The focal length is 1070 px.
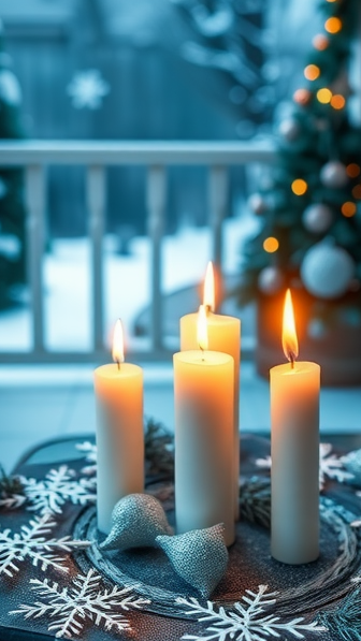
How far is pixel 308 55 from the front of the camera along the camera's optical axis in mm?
3615

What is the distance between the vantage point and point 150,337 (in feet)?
12.0

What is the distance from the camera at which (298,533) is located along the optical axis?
132 cm

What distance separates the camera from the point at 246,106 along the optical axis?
5.67 meters

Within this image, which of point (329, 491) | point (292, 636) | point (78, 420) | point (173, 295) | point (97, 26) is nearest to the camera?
point (292, 636)

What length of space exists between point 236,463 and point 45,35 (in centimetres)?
463

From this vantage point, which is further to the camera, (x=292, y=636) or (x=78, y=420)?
(x=78, y=420)

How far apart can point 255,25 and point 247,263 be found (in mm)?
2320

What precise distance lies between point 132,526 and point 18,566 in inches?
5.9

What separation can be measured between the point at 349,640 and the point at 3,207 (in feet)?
14.7

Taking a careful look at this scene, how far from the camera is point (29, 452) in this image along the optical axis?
5.91 feet

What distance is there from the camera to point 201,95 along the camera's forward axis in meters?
5.77

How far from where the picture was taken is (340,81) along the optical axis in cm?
358

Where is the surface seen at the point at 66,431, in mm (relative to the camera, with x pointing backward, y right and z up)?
(-3013, -322, -312)

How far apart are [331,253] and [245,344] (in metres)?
0.58

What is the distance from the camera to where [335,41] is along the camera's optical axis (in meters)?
3.54

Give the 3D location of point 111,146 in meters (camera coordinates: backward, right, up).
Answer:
(-3.55, -0.23, 0.58)

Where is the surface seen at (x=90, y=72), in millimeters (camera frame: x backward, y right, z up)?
(-5807, -487, 1350)

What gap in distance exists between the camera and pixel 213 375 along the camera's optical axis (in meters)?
1.29

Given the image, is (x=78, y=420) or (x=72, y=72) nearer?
(x=78, y=420)

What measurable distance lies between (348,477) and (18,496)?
0.50m

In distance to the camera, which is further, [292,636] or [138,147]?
[138,147]

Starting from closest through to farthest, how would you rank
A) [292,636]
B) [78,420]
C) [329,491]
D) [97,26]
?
[292,636] → [329,491] → [78,420] → [97,26]
